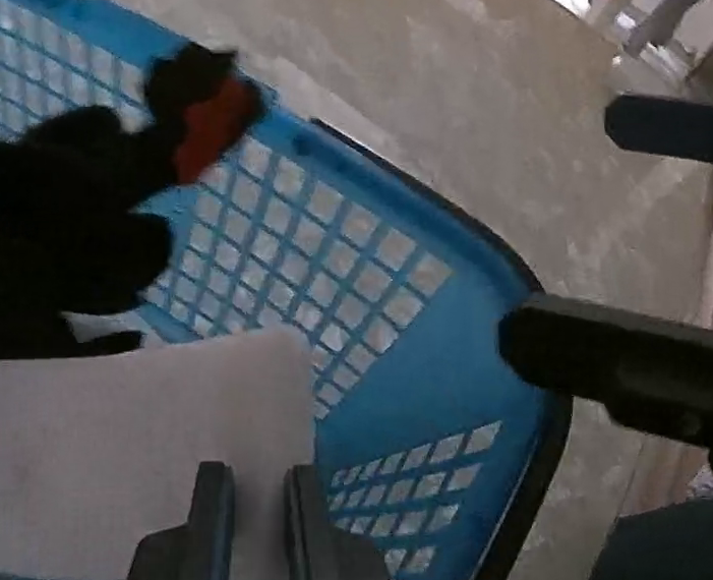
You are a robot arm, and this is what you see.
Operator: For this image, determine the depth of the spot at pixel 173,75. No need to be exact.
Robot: approx. 0.14 m
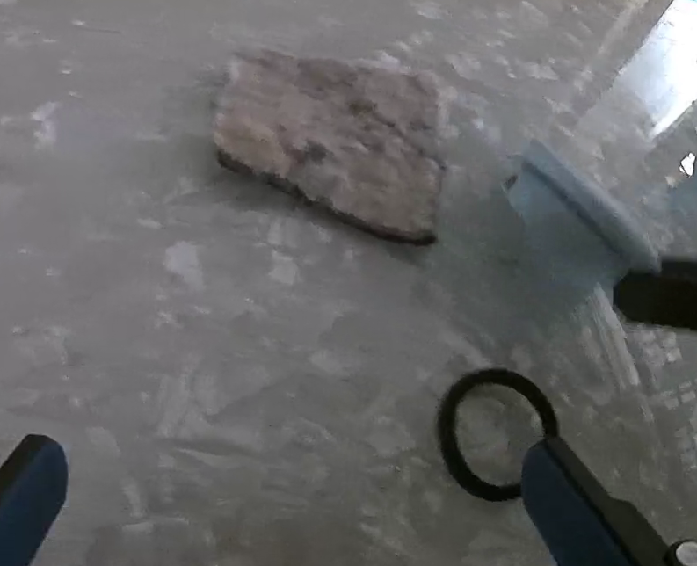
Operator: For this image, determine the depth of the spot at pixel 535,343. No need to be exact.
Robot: approx. 0.20 m
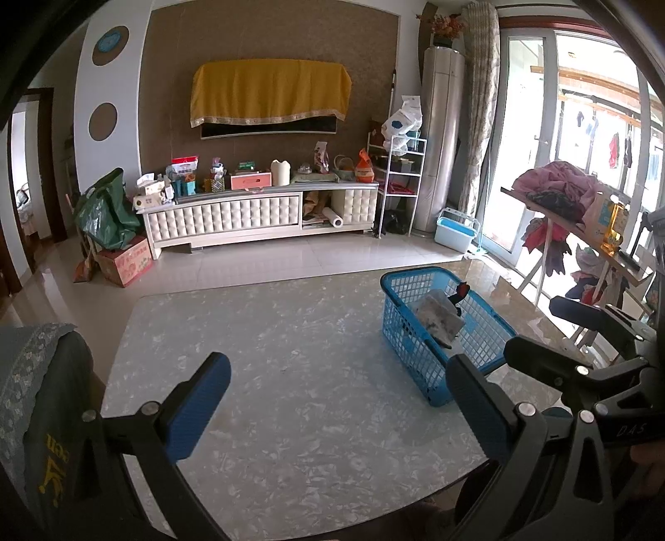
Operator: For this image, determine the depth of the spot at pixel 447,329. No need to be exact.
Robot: approx. 0.43 m
